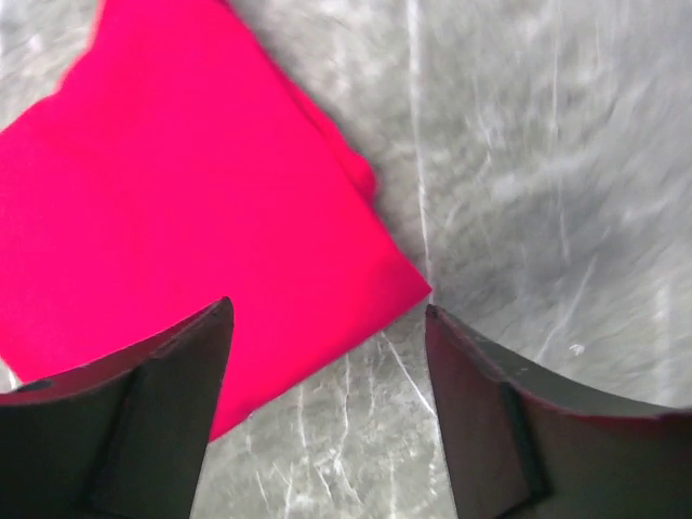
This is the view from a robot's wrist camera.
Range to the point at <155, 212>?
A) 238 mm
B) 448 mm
A) 238 mm
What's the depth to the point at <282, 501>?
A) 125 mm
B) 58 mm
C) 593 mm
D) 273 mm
D) 273 mm
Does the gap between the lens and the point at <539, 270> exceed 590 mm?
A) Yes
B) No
B) No
